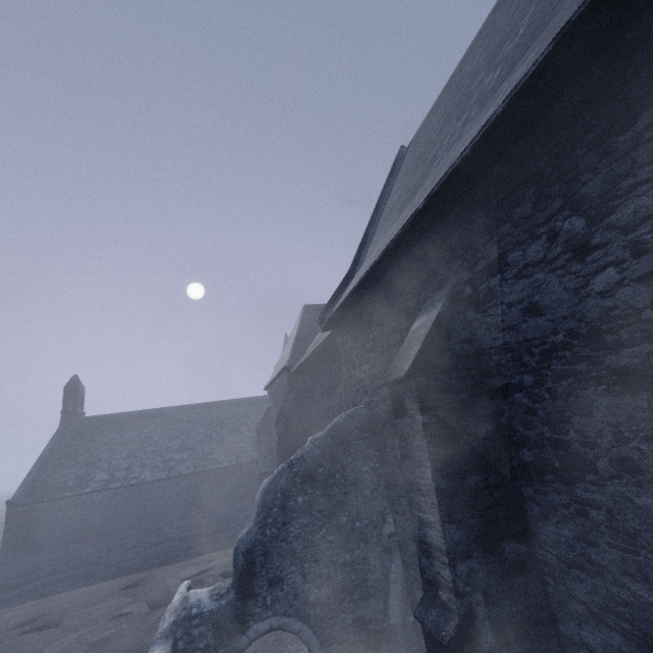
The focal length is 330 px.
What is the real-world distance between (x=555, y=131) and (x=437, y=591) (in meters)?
4.72

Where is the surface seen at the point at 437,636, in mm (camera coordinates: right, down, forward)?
(1076, 3010, 3174)

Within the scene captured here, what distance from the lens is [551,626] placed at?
3.35 metres

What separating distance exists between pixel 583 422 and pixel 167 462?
1185 inches

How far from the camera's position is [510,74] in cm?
402

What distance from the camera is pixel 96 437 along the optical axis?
28.6 m

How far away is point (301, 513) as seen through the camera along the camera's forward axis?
614 cm

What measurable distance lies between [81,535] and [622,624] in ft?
101

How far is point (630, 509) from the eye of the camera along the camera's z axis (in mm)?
2658

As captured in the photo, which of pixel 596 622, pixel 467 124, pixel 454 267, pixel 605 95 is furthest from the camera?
pixel 467 124

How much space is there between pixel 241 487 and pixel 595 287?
29.1 metres

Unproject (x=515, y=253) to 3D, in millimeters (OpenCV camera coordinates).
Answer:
(2041, -787, 3521)

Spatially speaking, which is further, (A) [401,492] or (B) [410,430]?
(A) [401,492]

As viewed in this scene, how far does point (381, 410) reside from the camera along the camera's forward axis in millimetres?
6648

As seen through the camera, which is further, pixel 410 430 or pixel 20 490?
pixel 20 490

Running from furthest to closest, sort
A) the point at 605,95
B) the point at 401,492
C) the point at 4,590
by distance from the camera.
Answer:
the point at 4,590 > the point at 401,492 > the point at 605,95

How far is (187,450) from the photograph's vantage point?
28078mm

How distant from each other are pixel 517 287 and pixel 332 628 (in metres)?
6.33

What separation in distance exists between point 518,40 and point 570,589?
684 centimetres

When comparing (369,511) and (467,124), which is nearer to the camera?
(467,124)

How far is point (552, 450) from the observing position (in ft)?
10.7

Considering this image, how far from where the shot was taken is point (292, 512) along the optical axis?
6.11 meters

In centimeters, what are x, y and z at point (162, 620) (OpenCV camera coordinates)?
(-273, 491, 545)
